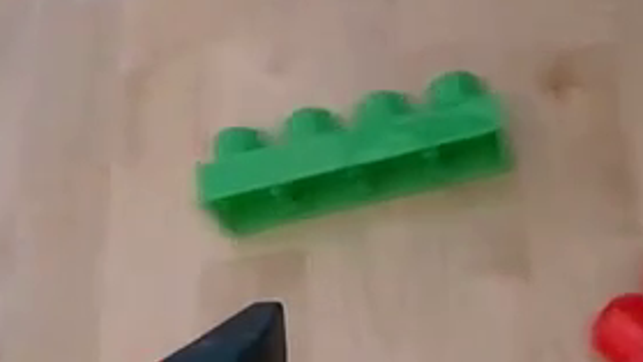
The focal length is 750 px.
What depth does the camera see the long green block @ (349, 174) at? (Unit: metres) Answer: 0.302
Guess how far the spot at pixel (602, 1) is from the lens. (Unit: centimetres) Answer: 32.9
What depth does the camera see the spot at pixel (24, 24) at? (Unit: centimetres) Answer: 40.9
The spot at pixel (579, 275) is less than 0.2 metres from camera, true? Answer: no
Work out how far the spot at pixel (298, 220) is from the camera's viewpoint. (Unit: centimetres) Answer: 32.5
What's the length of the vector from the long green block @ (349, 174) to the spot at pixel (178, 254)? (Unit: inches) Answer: 3.5
